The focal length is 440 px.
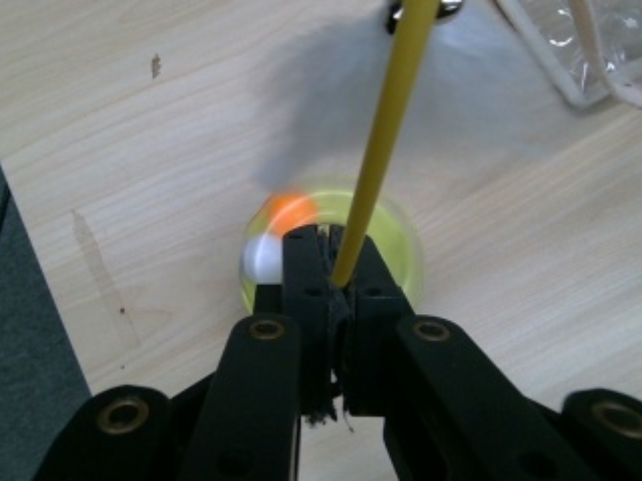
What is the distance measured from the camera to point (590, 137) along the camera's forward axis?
0.902ft

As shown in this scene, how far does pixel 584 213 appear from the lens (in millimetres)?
269

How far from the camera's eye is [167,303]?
247 millimetres

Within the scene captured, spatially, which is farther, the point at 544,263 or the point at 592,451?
the point at 544,263

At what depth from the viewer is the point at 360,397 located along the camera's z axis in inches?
3.35

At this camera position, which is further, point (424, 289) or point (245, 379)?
point (424, 289)

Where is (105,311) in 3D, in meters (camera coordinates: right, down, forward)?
(-0.126, 0.041, 0.244)

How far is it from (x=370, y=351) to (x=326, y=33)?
9.58 inches

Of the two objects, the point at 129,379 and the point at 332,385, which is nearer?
the point at 332,385

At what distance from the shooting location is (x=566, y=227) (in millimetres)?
267

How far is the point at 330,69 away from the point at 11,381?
0.917 m

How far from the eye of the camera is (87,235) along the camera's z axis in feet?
0.816

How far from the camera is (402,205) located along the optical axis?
0.262m

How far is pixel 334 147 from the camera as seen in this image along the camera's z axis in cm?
26.5

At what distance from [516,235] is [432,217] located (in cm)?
5.0

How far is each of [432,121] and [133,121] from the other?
0.183 m

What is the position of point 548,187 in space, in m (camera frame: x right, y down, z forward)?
(0.135, -0.032, 0.269)
